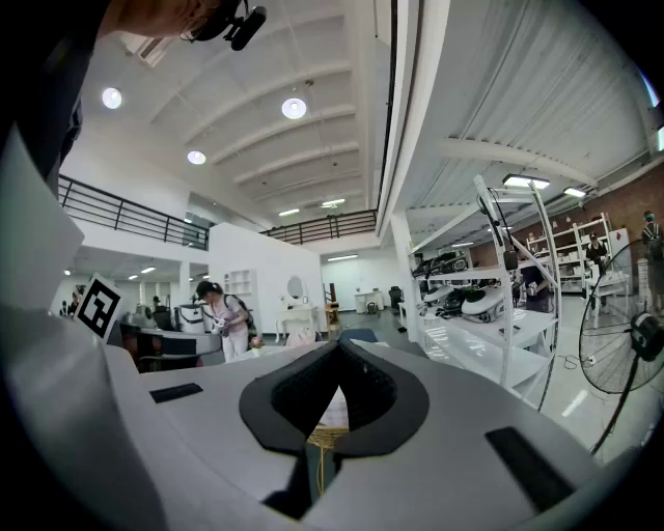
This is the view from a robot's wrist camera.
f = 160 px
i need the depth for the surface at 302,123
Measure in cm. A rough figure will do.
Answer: 402cm
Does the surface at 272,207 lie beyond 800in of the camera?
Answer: no
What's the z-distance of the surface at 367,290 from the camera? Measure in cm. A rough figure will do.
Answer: 602cm
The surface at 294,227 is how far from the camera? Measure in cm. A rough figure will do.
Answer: 575cm
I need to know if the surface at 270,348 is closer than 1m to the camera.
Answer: no
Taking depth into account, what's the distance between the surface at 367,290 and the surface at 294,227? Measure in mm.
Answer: 3752mm
